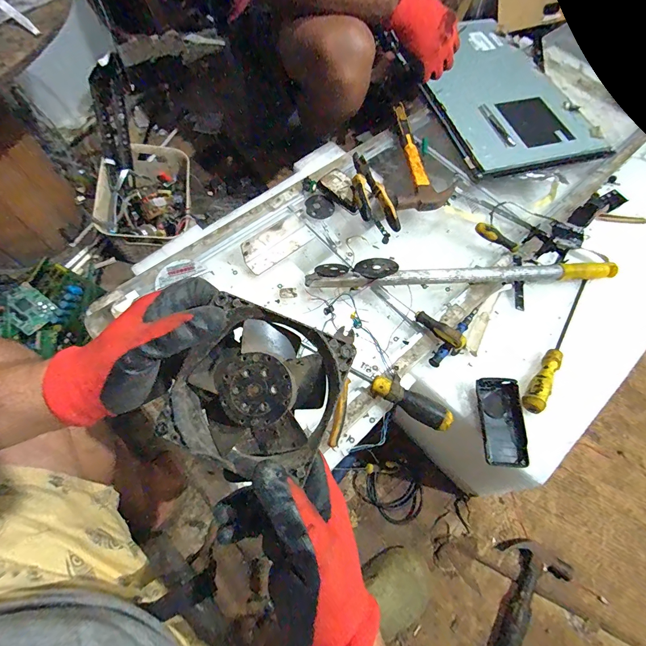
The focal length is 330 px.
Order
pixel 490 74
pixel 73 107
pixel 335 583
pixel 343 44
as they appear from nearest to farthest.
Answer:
pixel 335 583 < pixel 343 44 < pixel 490 74 < pixel 73 107

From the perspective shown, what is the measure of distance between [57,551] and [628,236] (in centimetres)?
98.9

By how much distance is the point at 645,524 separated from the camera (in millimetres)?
685

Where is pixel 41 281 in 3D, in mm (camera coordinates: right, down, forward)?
(-646, -94, 745)

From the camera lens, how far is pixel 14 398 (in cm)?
23.4

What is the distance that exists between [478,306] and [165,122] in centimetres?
116.9

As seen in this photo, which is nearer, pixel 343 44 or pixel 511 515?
pixel 343 44

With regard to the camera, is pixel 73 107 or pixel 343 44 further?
pixel 73 107

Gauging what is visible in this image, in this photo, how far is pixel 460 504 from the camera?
2.194ft

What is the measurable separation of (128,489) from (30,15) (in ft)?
2.50

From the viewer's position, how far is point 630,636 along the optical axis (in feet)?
1.97

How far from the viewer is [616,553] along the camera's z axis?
0.65 m

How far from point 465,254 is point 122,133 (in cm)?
88.3

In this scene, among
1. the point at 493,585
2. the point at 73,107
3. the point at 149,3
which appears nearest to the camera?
the point at 493,585

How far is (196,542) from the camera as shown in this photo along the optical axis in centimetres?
64.5

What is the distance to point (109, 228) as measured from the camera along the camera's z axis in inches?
29.42

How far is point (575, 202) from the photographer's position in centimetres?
67.9

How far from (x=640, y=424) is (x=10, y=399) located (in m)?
1.16

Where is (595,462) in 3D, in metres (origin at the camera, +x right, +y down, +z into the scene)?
(0.616, 0.316, 0.734)

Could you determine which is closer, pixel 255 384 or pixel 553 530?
pixel 255 384

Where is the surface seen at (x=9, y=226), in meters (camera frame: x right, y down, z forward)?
(-0.743, -0.230, 0.771)

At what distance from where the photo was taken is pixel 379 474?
69.5 centimetres

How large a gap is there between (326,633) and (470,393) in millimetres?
377
